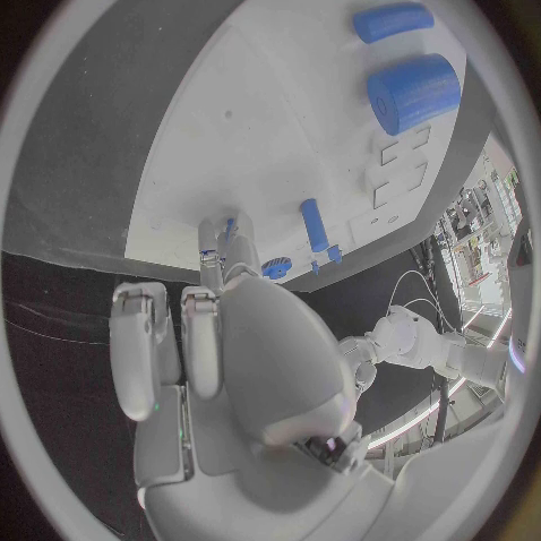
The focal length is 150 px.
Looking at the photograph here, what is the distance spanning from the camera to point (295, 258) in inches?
11.81

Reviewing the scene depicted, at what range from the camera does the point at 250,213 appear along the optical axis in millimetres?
141

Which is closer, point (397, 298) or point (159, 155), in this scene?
point (159, 155)

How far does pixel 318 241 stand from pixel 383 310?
0.829 metres

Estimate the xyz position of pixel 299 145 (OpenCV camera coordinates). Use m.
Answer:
(0.020, -0.069, 0.091)

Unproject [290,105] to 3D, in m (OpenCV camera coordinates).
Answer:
(0.012, -0.078, 0.070)

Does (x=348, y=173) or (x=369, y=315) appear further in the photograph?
(x=369, y=315)

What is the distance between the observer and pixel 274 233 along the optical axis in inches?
7.22

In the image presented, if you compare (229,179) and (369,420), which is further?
(369,420)

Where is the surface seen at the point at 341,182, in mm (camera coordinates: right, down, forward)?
(72, -71, 135)

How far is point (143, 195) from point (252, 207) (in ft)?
0.301

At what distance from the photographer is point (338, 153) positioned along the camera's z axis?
105 mm

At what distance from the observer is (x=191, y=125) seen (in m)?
0.062

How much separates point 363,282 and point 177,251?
0.857 meters

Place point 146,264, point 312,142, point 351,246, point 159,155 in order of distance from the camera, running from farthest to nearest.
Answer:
point 351,246
point 146,264
point 312,142
point 159,155

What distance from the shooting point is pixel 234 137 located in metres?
0.077

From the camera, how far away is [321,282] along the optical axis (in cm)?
66.9

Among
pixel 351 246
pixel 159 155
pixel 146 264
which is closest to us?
pixel 159 155

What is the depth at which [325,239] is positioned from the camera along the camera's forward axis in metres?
0.126

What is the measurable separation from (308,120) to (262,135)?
0.105 feet

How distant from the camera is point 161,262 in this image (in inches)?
7.48

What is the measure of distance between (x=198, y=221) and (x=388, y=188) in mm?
191

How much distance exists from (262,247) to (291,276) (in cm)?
23.3
